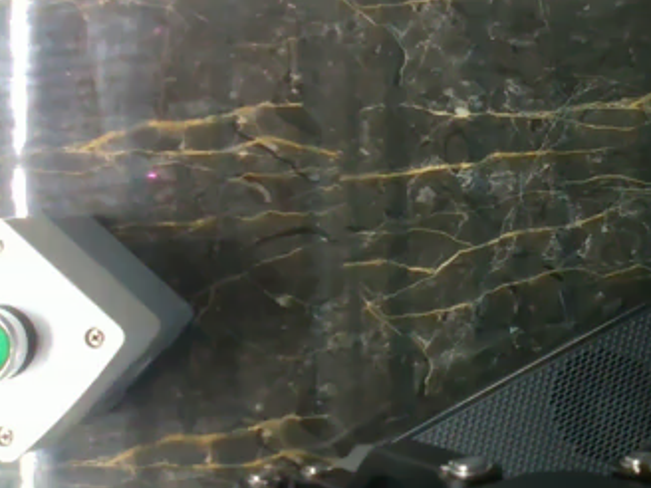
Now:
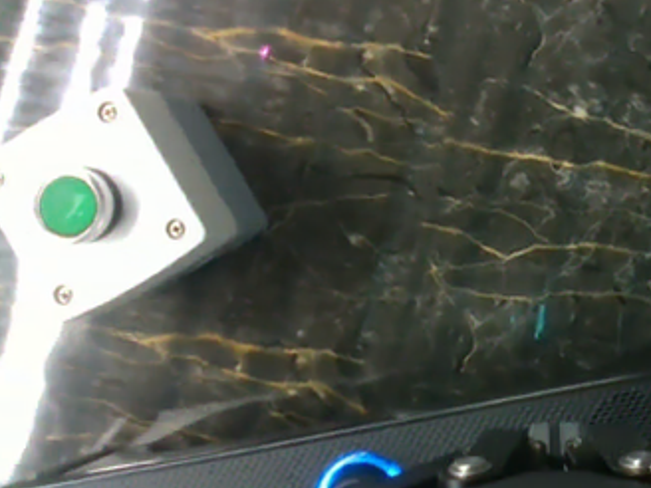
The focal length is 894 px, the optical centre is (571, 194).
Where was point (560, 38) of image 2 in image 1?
[422, 48]
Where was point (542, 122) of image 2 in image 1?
[429, 132]
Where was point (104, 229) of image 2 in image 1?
[23, 359]
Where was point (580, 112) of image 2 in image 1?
[462, 112]
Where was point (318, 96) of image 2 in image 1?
[205, 174]
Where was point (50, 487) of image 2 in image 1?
out of view
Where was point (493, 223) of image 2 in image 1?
[412, 242]
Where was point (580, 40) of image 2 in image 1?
[441, 45]
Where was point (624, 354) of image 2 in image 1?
[575, 326]
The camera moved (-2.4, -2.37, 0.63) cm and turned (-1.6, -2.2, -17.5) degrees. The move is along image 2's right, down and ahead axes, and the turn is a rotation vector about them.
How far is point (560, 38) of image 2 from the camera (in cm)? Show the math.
Same point in image 1: (422, 48)
Lens distortion: small
Without the rotation = (422, 48) rotated by (1.6, 2.2, 17.5) degrees = (510, -10)
Shift in x = 510 - 560 = -50 px
Pixels from centre = 510 - 571 = -61 px
Depth = (focal length * move right - pixels from centre * move ahead) / shift = (894 * (-2.4) - (-61) * 0.63) / (-50) = (-2145.6 - (-38.43)) / (-50) = -2107.17 / (-50) = 42.1 cm
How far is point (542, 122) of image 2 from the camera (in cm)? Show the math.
Same point in image 1: (429, 132)
Lens distortion: small
Without the rotation = (429, 132) rotated by (1.6, 2.2, 17.5) degrees = (492, 73)
Shift in x = 492 - 542 = -50 px
Pixels from centre = 492 - 571 = -79 px
Depth = (focal length * move right - pixels from centre * move ahead) / shift = (894 * (-2.4) - (-79) * 0.63) / (-50) = (-2145.6 - (-49.77)) / (-50) = -2095.83 / (-50) = 41.9 cm
